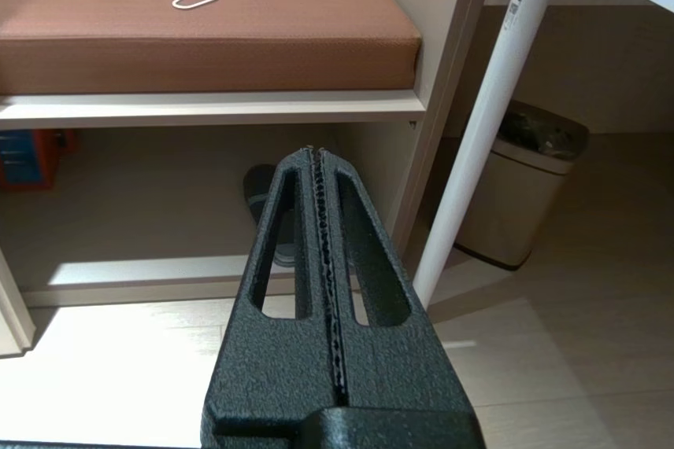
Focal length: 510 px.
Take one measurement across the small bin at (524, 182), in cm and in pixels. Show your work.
True span ≈ 32.5 cm
Endpoints: (493, 263), (552, 113)
Span in the image = √((552 − 493)² + (263 − 113)²) = 161 px
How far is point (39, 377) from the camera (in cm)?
84.9
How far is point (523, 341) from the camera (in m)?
0.940
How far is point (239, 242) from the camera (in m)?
1.013
